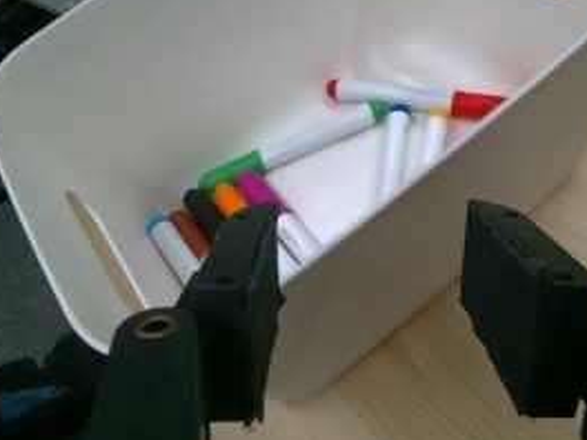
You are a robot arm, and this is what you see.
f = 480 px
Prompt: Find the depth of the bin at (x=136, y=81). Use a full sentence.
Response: From the viewpoint of this photo, the bin at (x=136, y=81) is 26.5 cm away.

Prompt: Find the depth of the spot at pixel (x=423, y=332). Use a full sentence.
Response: From the viewpoint of this photo, the spot at pixel (x=423, y=332) is 26.0 cm away.

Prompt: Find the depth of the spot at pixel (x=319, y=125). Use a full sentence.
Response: From the viewpoint of this photo, the spot at pixel (x=319, y=125) is 31.9 cm away.

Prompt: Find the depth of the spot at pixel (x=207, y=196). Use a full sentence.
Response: From the viewpoint of this photo, the spot at pixel (x=207, y=196) is 31.7 cm away.

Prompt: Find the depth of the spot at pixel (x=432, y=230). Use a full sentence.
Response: From the viewpoint of this photo, the spot at pixel (x=432, y=230) is 17.9 cm away.

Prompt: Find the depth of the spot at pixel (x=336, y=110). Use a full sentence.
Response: From the viewpoint of this photo, the spot at pixel (x=336, y=110) is 33.8 cm away.

